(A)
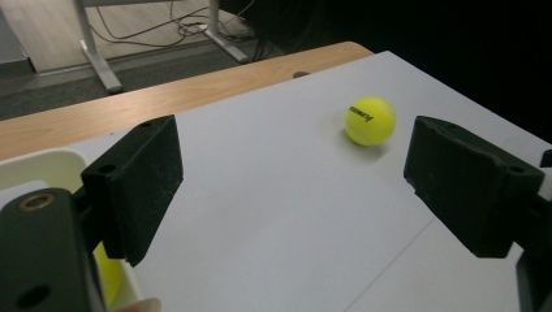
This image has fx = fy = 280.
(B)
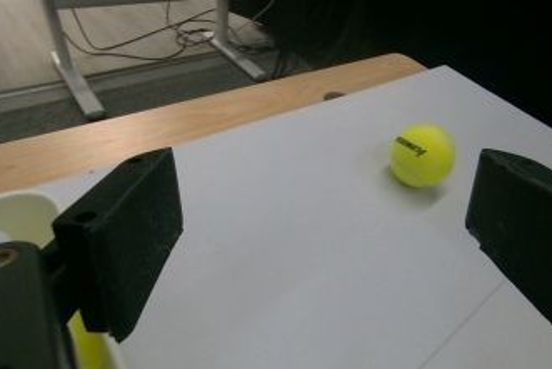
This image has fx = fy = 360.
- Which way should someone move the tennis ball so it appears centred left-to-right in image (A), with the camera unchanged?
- left
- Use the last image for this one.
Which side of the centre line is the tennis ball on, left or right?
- right
